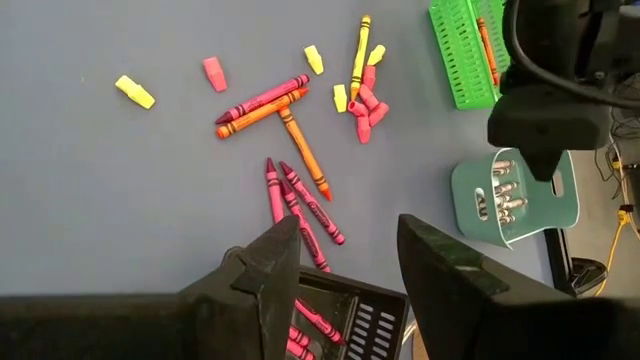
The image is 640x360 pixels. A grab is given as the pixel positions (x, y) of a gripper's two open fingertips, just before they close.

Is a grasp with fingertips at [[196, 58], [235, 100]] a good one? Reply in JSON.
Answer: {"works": false, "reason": "slips"}

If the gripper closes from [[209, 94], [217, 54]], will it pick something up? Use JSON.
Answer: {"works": false, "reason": "slips"}

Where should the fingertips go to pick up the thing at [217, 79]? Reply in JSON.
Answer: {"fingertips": [[193, 82], [232, 67]]}

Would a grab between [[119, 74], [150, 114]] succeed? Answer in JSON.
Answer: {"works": false, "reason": "slips"}

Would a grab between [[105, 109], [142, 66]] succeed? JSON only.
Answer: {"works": true}

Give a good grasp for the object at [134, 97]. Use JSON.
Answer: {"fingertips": [[120, 112], [149, 77]]}

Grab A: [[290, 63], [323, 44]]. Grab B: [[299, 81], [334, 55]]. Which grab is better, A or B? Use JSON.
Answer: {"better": "A", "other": "blocked"}

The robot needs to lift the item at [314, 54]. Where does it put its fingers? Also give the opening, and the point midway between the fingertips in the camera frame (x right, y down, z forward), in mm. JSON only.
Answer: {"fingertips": [[284, 64], [336, 53]], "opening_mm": 56, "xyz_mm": [-7, -110, 297]}

